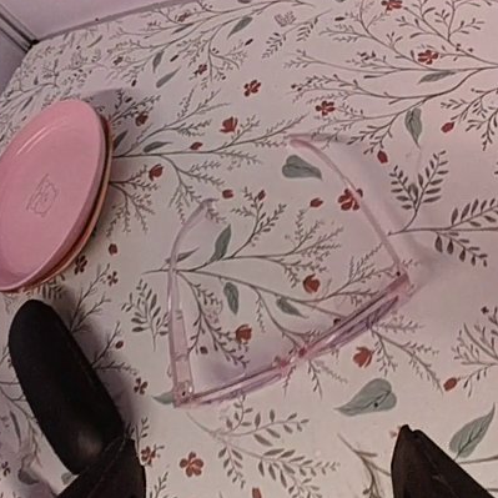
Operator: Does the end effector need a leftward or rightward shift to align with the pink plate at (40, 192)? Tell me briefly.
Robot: Left, no doubt.
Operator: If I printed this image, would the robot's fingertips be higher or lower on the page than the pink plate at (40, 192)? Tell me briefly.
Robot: The robot's fingertips are lower in the image.
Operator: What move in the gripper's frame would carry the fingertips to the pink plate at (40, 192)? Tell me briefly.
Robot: Move 22.3cm left, 3.5cm down and 30.9cm forward.
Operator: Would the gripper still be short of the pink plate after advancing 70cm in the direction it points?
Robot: no
